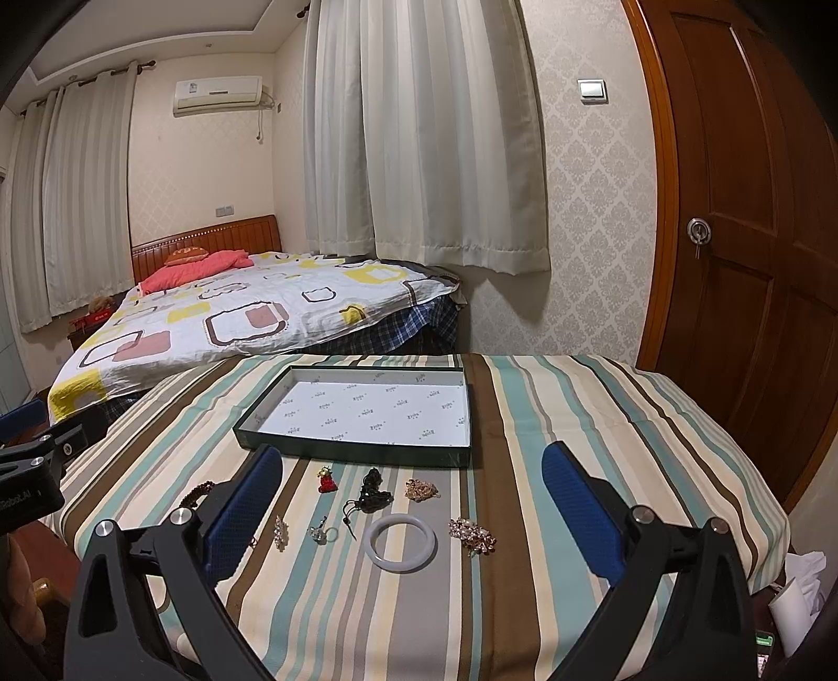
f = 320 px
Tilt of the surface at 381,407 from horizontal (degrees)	1
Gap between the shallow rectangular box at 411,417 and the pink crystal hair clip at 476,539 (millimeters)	81
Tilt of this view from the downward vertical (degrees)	68
